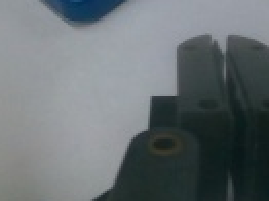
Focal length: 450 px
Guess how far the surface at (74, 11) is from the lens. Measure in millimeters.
154

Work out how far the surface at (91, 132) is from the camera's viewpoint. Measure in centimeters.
13.8

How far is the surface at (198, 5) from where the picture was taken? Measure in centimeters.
15.6

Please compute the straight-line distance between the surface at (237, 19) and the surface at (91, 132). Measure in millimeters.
62

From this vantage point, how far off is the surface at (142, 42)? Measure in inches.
6.0

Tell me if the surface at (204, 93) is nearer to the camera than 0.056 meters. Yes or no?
no

